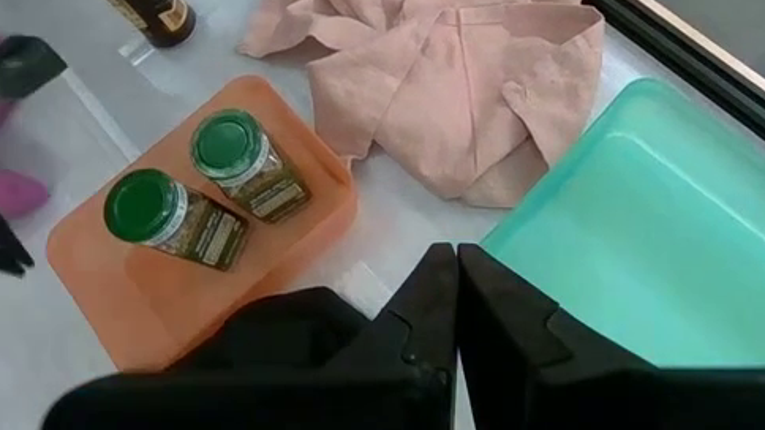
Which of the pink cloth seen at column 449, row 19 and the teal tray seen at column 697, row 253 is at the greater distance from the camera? The pink cloth.
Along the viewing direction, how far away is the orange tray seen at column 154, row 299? 34.7 cm.
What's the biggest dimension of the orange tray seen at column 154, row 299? 18.5 cm.
